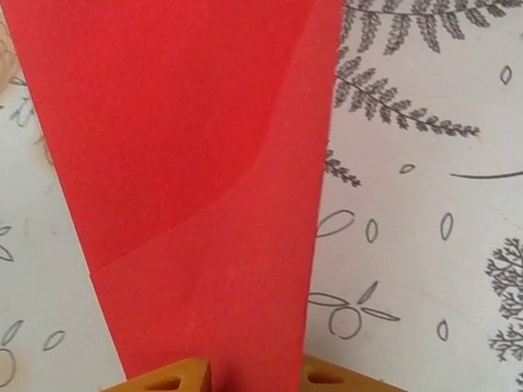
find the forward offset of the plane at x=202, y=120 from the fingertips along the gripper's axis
3.9 centimeters
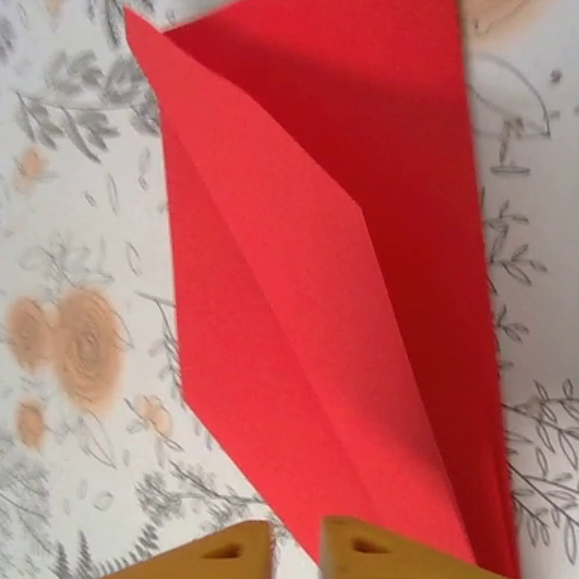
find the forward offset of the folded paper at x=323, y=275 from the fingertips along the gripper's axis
5.5 centimeters
